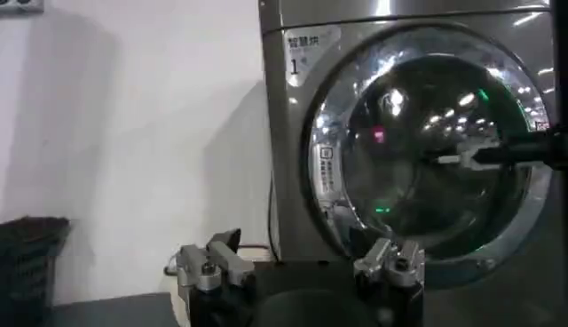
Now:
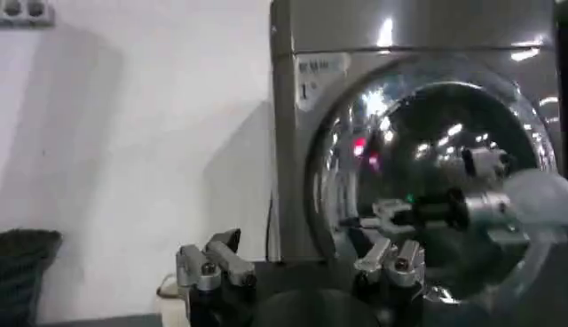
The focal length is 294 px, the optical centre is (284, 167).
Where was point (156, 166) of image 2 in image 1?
[156, 150]
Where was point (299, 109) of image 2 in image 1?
[290, 85]
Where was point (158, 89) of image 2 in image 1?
[153, 72]
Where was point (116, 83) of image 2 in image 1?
[111, 68]
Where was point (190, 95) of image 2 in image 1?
[185, 77]
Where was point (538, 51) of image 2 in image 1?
[536, 15]
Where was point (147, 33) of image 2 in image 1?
[138, 15]
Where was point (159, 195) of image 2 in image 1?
[160, 178]
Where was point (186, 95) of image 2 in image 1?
[182, 78]
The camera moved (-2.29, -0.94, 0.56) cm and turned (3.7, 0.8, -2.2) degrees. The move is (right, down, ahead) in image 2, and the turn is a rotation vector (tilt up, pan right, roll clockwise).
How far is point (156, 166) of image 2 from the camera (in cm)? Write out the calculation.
In image 1: (156, 150)
Lens distortion: small
With the camera's turn undone = (156, 150) rotated by (-3.7, -0.8, 2.2) degrees = (152, 164)
Disparity in x = 152 - 156 = -4 px, too small to triangulate
Depth ≈ 134.8 cm
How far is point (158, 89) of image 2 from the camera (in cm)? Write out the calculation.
In image 1: (153, 72)
Lens distortion: small
With the camera's turn undone = (153, 72) rotated by (-3.7, -0.8, 2.2) degrees = (154, 87)
Disparity in x = 154 - 158 = -4 px, too small to triangulate
Depth ≈ 136.9 cm
